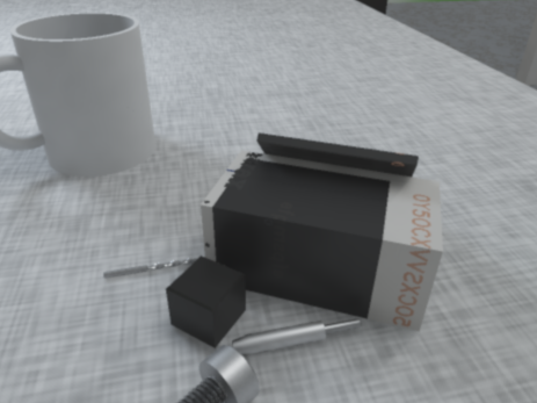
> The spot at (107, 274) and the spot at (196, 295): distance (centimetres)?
6.6
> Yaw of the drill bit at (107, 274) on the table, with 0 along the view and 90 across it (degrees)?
75
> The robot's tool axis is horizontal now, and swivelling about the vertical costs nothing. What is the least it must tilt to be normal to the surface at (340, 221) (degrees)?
90
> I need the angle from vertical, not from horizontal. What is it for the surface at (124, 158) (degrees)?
0
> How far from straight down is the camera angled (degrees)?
55
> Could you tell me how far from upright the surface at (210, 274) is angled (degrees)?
90
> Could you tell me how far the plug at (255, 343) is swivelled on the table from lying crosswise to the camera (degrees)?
13
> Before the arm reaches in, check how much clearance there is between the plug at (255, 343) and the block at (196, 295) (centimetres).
0.6
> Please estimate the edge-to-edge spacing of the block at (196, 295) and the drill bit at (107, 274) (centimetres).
2.0
